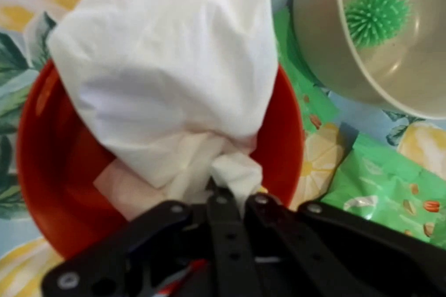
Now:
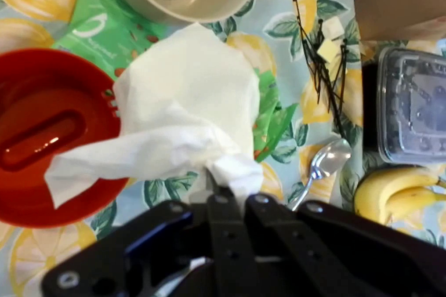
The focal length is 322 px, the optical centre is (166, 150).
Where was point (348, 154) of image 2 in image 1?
out of view
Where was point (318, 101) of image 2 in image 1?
out of view
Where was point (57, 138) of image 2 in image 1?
hidden
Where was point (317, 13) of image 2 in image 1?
out of view
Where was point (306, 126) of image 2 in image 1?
out of view
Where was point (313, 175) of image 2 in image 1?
out of view
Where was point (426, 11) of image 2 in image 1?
out of view
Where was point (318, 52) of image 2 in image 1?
out of view
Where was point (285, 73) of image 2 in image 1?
out of view
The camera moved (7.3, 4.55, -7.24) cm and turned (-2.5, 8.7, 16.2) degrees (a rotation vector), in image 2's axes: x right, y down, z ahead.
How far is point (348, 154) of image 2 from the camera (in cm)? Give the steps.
Match in image 1: out of view, so can't triangulate
Depth by eye ≈ 41.5 cm
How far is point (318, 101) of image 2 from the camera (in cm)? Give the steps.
Match in image 1: out of view, so can't triangulate
Depth by eye ≈ 40.6 cm
